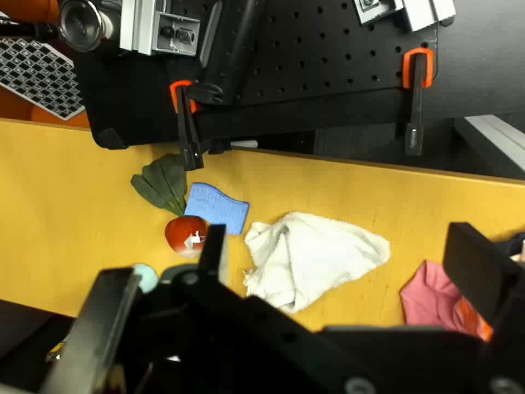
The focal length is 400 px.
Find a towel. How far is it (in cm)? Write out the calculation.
Position in the image: (314, 252)
Endpoints: (302, 309), (324, 217)
Apparent size = √((324 - 302)² + (309 - 217)²) = 95 px
Real size ≈ 16.0 cm
Distance = focal length × real size / apparent size = 400 × 16.0 / 95 = 67.4 cm
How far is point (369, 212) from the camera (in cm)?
67.9
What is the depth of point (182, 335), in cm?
11.6
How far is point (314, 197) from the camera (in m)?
0.70
